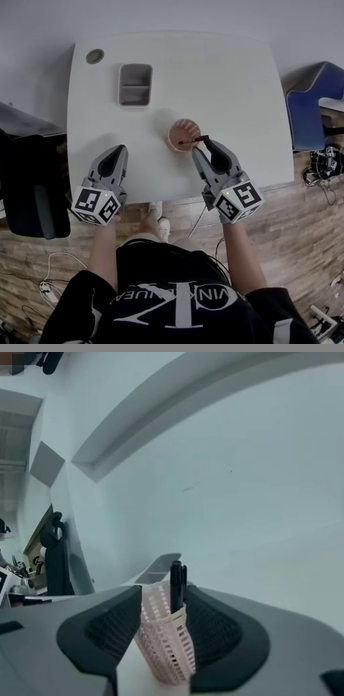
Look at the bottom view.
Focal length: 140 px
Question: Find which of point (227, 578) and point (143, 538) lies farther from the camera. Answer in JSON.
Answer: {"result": "point (143, 538)"}

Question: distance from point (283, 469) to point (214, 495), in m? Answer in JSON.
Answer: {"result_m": 0.262}

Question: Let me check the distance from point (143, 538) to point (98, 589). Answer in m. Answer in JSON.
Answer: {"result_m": 0.401}

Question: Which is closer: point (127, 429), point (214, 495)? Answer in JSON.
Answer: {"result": "point (214, 495)"}

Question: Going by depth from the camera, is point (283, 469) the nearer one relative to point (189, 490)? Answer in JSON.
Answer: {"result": true}

